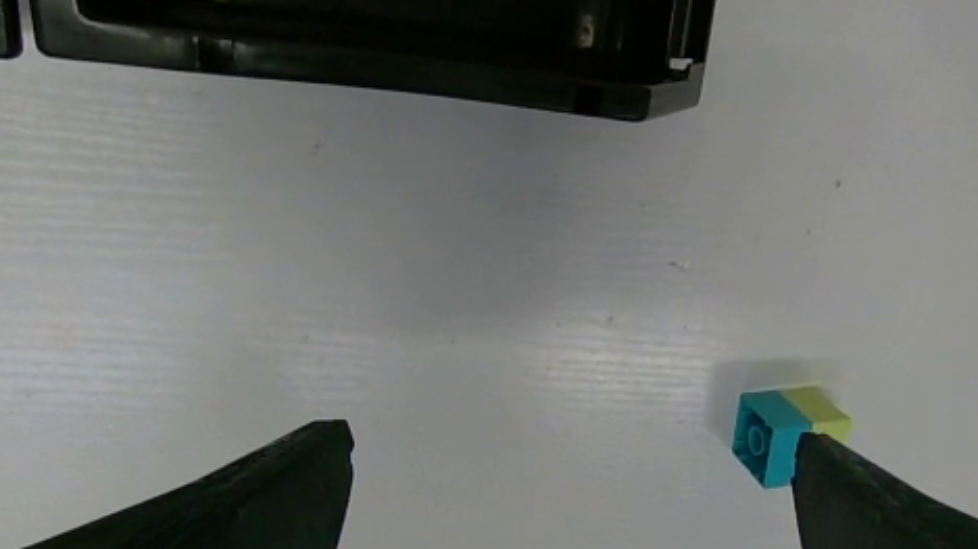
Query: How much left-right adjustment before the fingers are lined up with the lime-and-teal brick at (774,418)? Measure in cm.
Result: 8.1 right
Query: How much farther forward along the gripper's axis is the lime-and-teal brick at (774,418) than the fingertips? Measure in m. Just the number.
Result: 0.124
